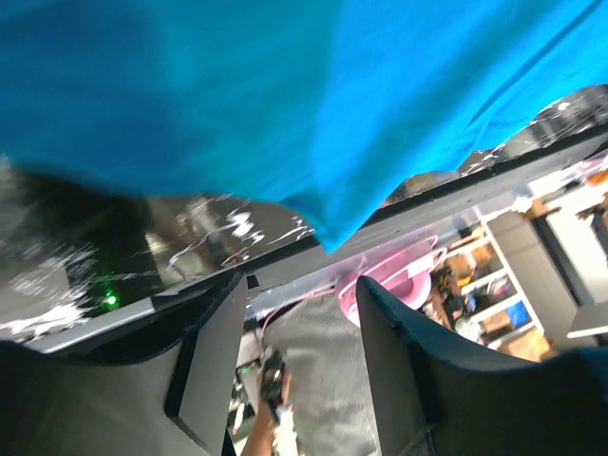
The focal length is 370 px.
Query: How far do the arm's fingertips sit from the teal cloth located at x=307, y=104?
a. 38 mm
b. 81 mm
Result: b. 81 mm
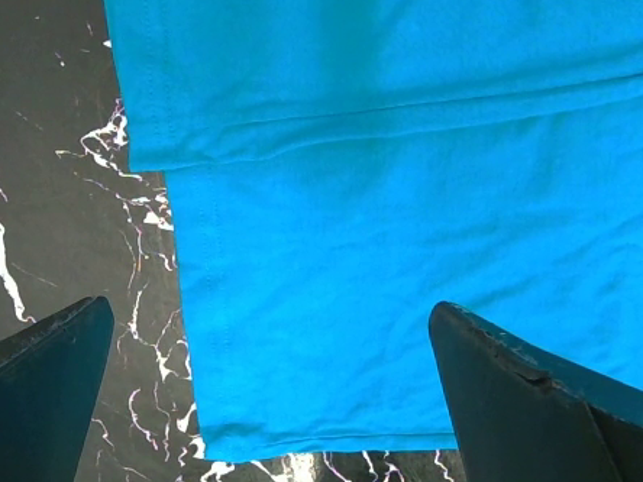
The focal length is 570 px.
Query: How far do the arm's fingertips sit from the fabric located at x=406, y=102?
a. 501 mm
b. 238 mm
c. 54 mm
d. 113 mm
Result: d. 113 mm
